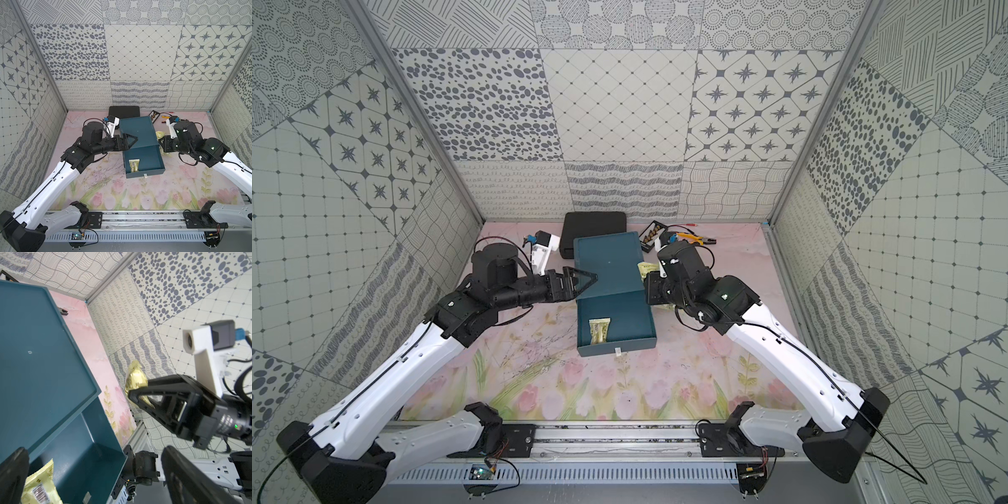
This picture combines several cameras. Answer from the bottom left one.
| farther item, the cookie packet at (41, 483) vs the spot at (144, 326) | The spot at (144, 326). |
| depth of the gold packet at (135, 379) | 20.6 centimeters. |
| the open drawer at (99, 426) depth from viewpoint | 27.9 centimeters. |
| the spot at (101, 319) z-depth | 82.7 centimeters. |
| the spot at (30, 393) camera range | 14.7 centimeters. |
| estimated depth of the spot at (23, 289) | 18.1 centimeters. |
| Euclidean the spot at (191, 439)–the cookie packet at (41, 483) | 20.6 centimeters. |
